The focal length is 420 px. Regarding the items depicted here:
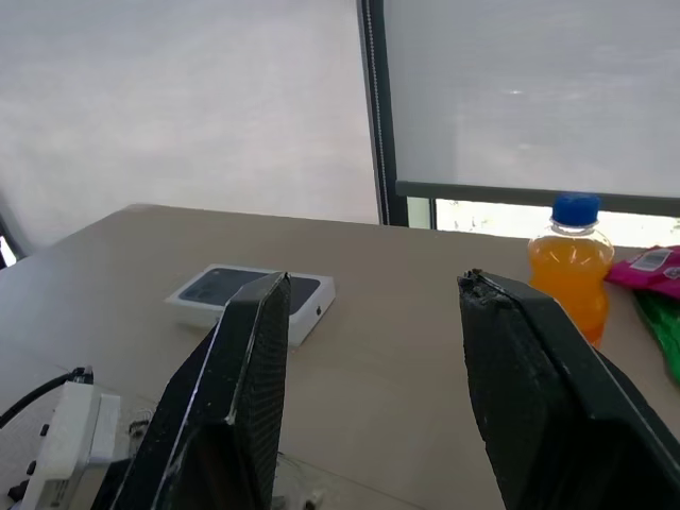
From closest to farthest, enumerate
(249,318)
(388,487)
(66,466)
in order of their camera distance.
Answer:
1. (249,318)
2. (66,466)
3. (388,487)

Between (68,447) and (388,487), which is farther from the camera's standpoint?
(388,487)

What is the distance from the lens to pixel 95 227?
2.660ft

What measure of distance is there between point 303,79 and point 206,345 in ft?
2.688

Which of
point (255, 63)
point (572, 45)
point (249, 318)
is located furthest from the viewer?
point (255, 63)

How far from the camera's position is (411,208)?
0.823 m

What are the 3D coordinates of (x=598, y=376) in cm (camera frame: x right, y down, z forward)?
(3.8, 1.8, 6.0)

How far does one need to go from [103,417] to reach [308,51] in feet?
2.414

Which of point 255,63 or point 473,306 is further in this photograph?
point 255,63

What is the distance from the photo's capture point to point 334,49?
760 millimetres

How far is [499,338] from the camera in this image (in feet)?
0.242

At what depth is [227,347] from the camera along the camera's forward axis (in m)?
0.067

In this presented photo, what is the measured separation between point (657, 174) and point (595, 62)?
18.4 centimetres

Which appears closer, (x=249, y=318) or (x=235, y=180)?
(x=249, y=318)

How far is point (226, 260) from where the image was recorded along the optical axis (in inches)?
24.08

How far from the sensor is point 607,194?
2.074 feet

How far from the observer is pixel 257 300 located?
7.8 centimetres

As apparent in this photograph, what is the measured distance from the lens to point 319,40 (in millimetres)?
763

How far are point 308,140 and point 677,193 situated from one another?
0.629 metres

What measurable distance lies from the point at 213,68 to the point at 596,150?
28.93 inches

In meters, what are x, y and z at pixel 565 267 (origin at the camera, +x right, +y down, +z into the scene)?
(0.164, 0.011, 0.295)

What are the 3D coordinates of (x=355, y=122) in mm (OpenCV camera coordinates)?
(38, -253, 811)

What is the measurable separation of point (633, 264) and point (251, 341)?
46.6 centimetres
